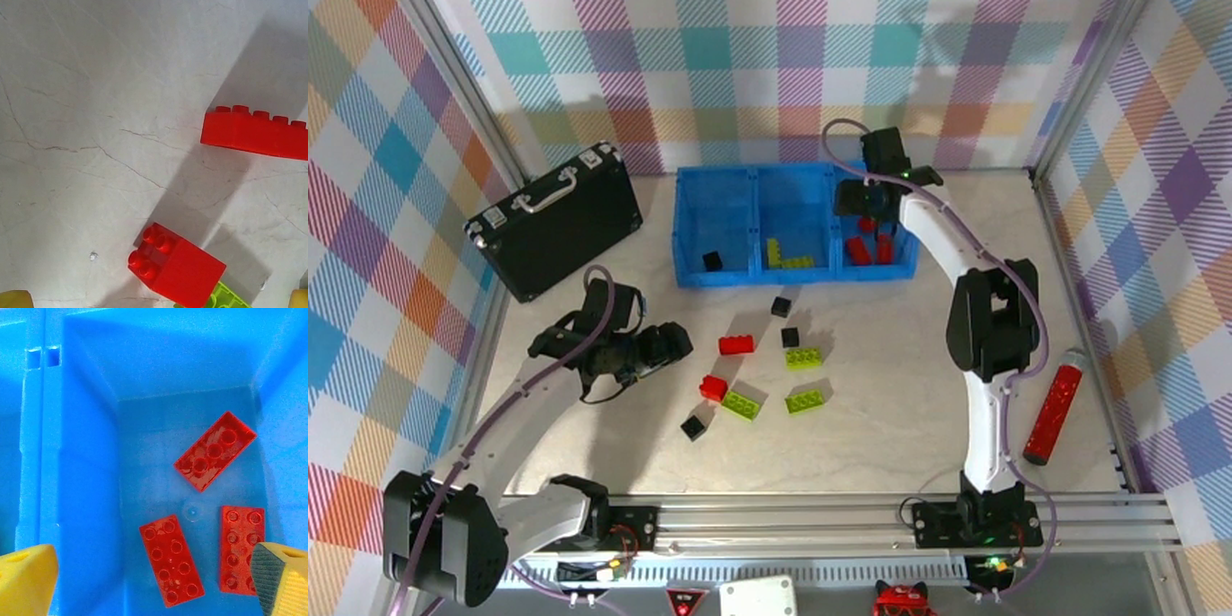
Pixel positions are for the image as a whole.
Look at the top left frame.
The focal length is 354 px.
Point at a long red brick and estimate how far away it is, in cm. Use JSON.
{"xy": [259, 133], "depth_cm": 19.8}
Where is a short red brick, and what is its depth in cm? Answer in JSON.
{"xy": [176, 267], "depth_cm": 18.6}
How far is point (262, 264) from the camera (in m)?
0.259
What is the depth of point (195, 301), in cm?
19.4
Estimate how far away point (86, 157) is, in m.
0.188
